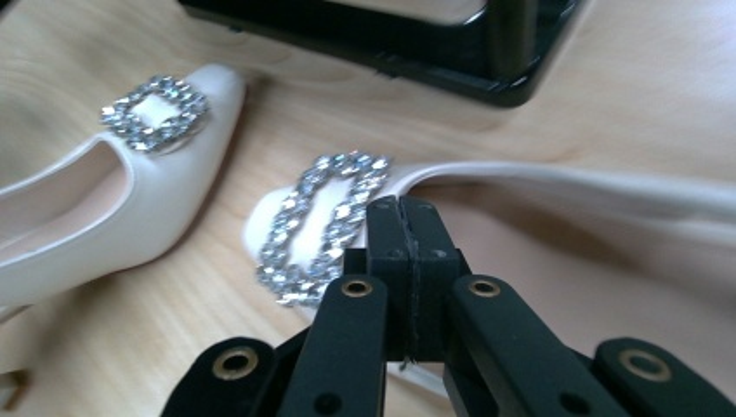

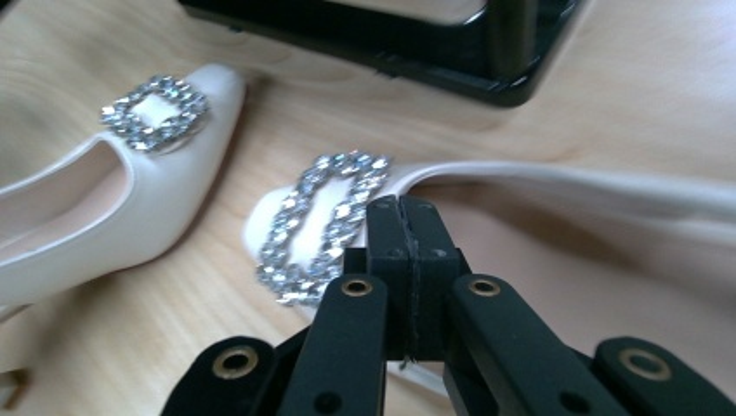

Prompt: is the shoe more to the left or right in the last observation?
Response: left

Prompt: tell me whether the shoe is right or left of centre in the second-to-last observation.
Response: left

